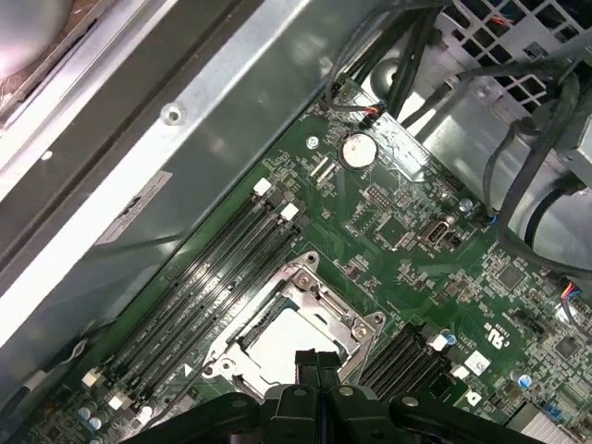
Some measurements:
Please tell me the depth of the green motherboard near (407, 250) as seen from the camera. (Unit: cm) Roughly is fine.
Approximately 23 centimetres.
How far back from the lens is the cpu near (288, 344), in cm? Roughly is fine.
Estimated at 22 centimetres.
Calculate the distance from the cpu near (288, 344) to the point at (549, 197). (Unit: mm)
Roughly 188 millimetres in a straight line.
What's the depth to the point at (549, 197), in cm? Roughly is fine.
23 centimetres or so.
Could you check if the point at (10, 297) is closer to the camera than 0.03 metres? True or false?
False
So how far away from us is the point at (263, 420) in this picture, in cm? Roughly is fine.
Roughly 11 centimetres from the viewpoint.
